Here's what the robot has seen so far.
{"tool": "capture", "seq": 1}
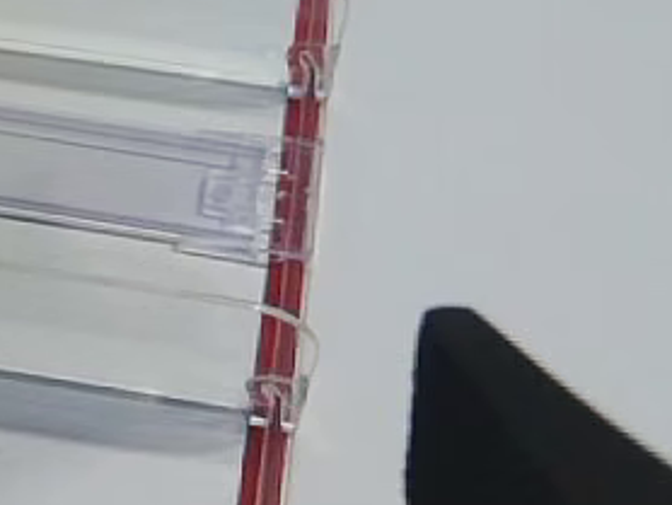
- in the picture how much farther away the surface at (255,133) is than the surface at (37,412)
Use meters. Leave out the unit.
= 0.052
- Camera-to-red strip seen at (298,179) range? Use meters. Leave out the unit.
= 0.338
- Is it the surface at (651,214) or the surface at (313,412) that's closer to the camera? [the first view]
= surface at (313,412)
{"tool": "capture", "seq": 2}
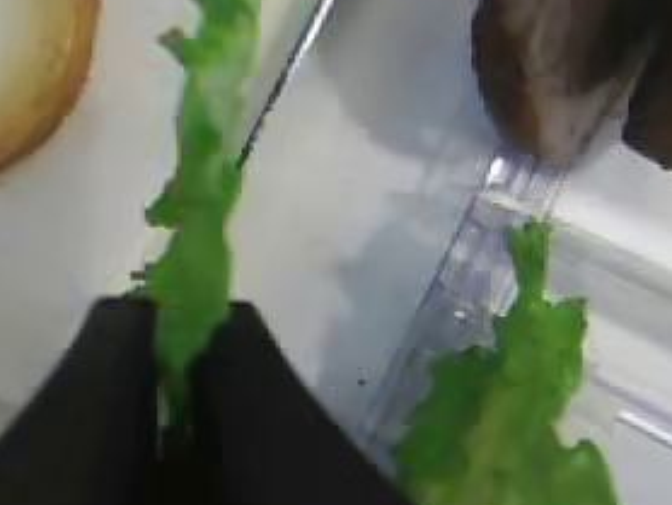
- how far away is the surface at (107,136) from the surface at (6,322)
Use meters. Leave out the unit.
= 0.055
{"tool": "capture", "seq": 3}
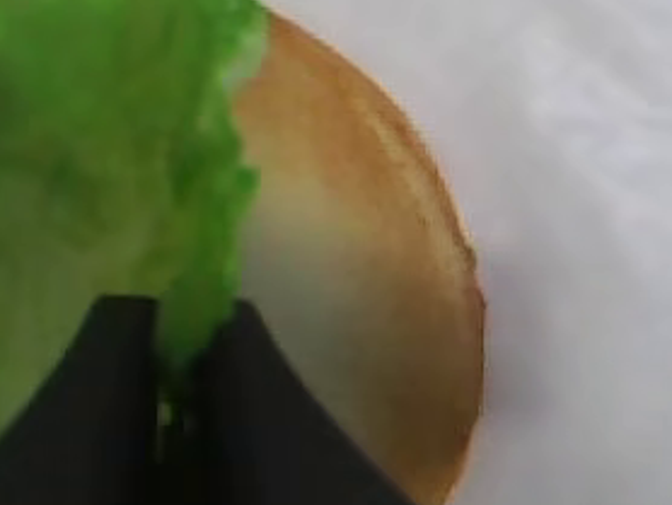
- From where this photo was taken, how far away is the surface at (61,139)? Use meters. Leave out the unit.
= 0.151
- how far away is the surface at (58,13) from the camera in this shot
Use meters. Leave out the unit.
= 0.157
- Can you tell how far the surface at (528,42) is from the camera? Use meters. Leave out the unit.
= 0.171
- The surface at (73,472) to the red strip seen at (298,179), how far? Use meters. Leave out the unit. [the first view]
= 0.104
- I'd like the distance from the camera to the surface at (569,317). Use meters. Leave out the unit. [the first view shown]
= 0.329
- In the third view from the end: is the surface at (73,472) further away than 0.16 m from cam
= yes
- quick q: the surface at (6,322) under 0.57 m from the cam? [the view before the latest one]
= yes
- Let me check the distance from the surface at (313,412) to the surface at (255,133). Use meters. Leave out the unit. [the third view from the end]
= 0.086
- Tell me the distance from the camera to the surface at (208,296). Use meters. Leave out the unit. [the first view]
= 0.309
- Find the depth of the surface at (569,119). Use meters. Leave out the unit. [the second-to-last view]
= 0.237
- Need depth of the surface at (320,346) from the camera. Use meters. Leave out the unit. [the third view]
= 0.163
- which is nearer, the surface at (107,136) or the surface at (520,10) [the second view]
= surface at (520,10)
